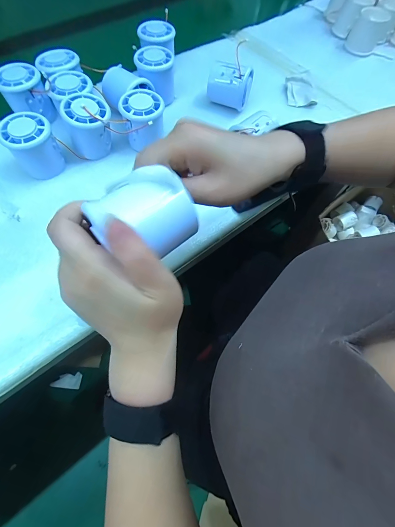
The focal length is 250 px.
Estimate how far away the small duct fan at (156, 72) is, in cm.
37.5
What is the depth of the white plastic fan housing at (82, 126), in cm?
32.5
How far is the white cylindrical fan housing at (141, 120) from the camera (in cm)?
33.7
